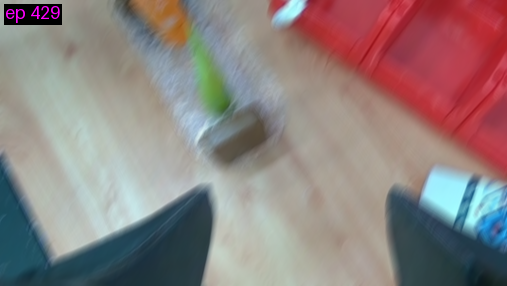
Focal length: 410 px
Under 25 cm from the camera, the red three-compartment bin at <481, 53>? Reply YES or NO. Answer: NO
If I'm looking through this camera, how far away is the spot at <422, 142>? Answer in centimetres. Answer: 43.2 cm
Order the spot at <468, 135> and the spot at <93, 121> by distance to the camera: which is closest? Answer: the spot at <468, 135>
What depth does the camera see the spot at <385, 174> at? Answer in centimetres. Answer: 42.7 cm
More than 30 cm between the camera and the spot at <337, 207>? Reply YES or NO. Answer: YES
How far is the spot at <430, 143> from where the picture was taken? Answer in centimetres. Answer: 43.1 cm
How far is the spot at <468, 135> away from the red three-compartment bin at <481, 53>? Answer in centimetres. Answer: 12.5 cm
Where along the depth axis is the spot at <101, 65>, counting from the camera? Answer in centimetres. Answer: 48.5 cm
